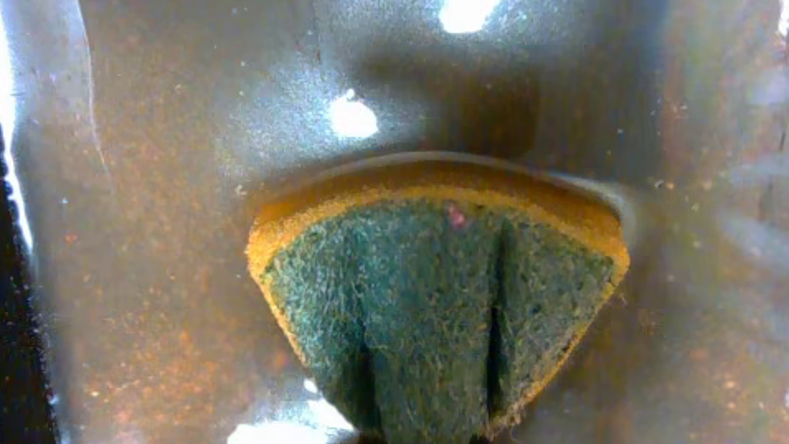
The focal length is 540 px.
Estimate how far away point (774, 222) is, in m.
0.090
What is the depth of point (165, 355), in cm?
9.8
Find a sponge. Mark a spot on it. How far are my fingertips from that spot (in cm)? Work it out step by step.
Where the fingertips would meet: at (419, 430), depth ≈ 9.5 cm
Sponge: at (438, 266), depth ≈ 7.5 cm
Ahead = object depth − fingertip depth = 7.5 − 9.5 = -2.0 cm
Right of the fingertips ≈ 0.3 cm
Down from the fingertips ≈ -3.0 cm
Straight-line distance = √(ahead² + right² + down²) = √((-2.0)² + 0.3² + (-3.0)²) = 3.6 cm
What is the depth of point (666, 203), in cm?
8.9
